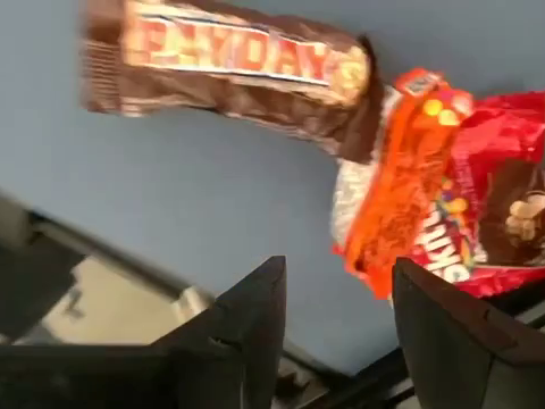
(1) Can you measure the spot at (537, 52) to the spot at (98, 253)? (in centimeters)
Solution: 21.0cm
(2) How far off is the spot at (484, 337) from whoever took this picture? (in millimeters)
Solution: 59mm
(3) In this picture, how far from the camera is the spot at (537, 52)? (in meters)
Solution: 0.109m
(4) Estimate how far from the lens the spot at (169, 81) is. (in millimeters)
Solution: 120mm
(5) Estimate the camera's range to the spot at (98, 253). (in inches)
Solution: 7.9in
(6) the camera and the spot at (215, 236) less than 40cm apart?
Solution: Yes
